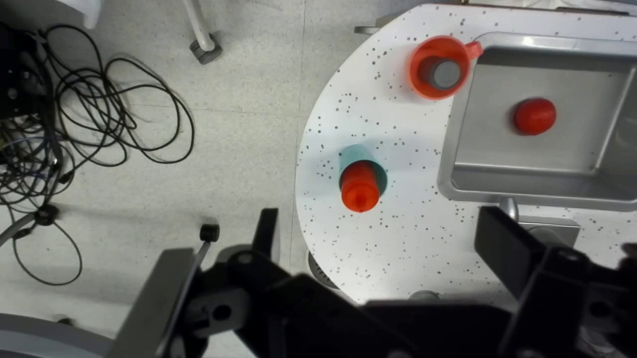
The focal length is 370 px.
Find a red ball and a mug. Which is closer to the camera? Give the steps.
Red ball: at (536, 116), depth ≈ 43.3 cm
Mug: at (448, 45), depth ≈ 33.3 cm
Depths: 33.3 < 43.3
Closer: mug
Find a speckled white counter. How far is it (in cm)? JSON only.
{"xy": [403, 238], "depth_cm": 45.6}
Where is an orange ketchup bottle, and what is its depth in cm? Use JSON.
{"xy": [359, 189], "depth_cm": 30.9}
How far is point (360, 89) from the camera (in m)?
0.387
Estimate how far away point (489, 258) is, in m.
0.152
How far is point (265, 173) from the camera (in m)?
1.042
